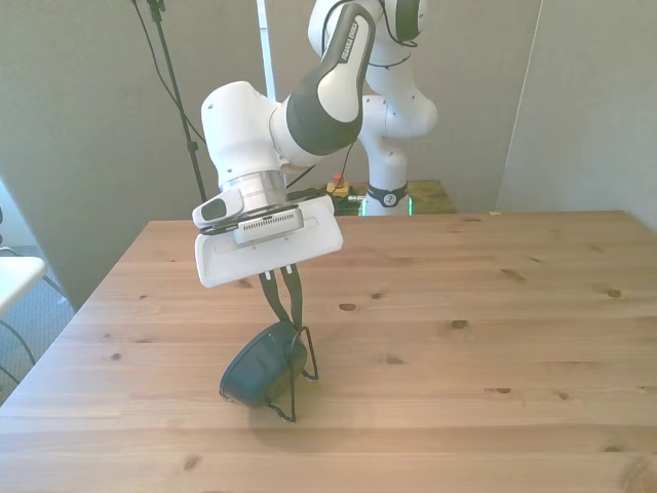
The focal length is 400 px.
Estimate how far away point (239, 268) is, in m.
0.528
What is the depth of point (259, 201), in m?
0.514
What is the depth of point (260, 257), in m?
0.535
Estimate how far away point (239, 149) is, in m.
0.515
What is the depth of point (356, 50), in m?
0.549
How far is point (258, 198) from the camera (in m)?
0.514
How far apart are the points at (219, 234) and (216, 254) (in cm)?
2.6
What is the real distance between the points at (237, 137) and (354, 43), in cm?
20.8
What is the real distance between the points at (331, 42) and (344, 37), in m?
0.020
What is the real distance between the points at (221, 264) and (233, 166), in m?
0.127
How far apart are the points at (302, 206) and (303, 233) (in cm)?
3.7
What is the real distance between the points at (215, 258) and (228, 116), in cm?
18.2
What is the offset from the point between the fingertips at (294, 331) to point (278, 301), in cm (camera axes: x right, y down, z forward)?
-2.0, -4.3, -1.3
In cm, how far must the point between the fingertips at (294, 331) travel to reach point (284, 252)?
11.1
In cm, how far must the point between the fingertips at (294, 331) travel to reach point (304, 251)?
11.2
